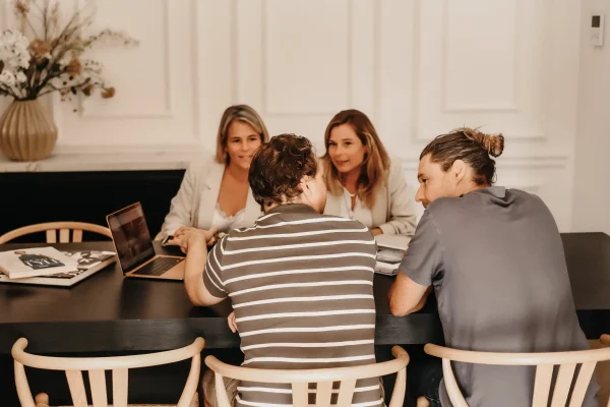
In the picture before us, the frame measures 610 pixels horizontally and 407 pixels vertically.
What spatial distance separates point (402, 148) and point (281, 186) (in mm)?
2213

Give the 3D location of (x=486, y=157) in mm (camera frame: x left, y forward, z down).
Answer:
(-479, 1993, -122)

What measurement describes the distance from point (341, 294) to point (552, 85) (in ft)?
8.70

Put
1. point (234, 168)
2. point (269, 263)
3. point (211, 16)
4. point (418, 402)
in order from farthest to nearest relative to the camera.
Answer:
point (211, 16) → point (234, 168) → point (418, 402) → point (269, 263)

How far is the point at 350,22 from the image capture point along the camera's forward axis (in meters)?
3.82

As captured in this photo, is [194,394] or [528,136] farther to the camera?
[528,136]

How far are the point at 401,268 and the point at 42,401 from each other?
103 centimetres

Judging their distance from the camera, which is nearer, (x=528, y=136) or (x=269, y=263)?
(x=269, y=263)

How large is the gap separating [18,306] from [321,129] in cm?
217

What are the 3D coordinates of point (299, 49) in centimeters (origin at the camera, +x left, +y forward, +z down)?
(3, 383, -78)

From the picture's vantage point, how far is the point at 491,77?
3.91m

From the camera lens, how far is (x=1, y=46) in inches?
130

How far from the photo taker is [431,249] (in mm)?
1798

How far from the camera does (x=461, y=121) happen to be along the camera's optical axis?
3932mm

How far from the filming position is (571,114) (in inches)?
155

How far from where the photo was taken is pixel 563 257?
1854 mm

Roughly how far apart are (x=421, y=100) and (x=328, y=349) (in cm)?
243

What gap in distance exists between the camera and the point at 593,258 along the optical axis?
2430 mm

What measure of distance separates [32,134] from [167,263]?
1.52 meters

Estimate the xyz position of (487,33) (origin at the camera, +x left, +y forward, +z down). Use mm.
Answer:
(-935, 3869, -873)

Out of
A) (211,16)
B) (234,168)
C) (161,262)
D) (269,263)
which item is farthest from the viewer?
(211,16)

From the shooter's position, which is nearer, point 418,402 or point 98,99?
point 418,402

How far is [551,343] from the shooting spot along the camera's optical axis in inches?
71.1
